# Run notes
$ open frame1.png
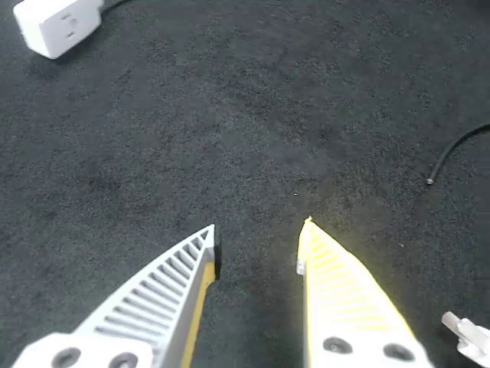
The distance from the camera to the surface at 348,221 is 0.180 m.
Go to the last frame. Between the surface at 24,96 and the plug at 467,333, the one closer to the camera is the plug at 467,333.
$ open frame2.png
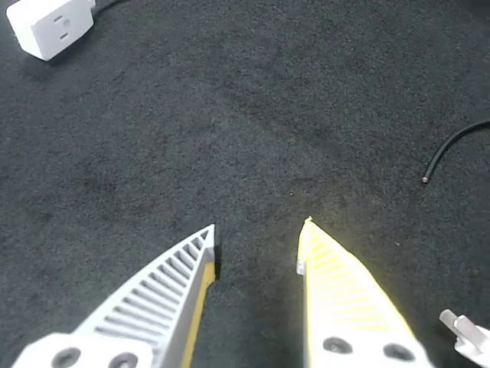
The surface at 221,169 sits 0.192 m from the camera.
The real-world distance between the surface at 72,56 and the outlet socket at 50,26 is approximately 0.025 m.
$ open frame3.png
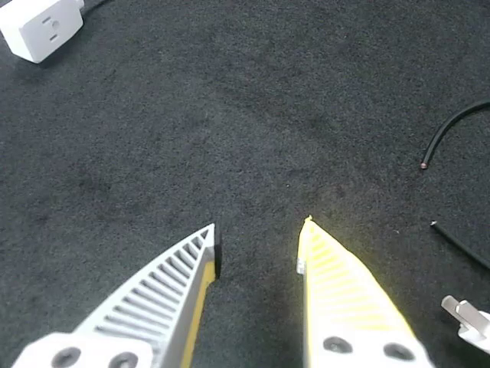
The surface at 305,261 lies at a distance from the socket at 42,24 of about 0.197 m.
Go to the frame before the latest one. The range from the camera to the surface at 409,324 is 0.158 m.
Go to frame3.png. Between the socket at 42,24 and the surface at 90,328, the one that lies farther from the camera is the socket at 42,24.
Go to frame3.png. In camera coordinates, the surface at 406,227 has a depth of 0.174 m.
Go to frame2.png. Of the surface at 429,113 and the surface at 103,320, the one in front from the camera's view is the surface at 103,320.
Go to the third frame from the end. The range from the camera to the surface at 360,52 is 0.241 m.
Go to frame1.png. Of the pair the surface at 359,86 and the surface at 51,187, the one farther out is the surface at 359,86.
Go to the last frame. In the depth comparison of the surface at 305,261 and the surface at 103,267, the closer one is the surface at 305,261.
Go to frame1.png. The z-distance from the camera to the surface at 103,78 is 0.218 m.
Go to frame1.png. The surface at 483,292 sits 0.166 m from the camera.
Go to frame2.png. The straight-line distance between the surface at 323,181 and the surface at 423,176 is 0.056 m.
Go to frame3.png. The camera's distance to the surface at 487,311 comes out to 0.156 m.
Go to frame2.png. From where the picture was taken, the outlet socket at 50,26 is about 0.201 m away.
